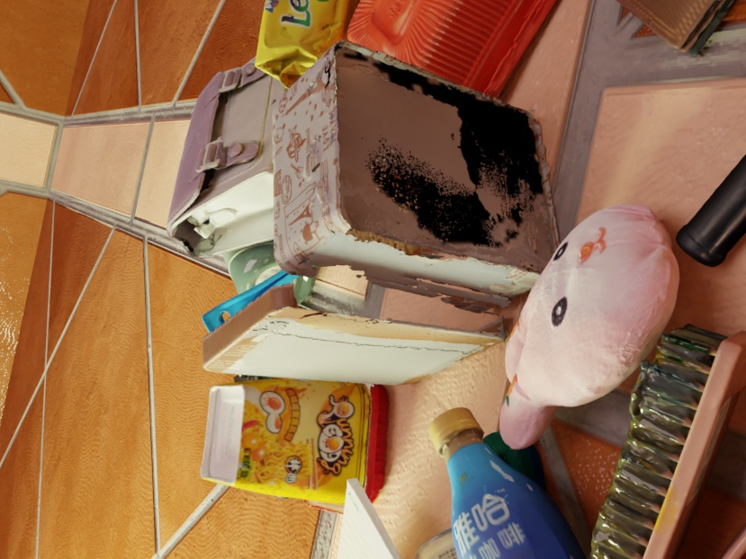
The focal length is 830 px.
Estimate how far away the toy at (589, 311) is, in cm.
46.5
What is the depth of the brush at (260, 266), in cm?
69.8
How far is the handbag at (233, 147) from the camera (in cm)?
81.4
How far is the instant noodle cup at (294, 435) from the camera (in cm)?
67.2
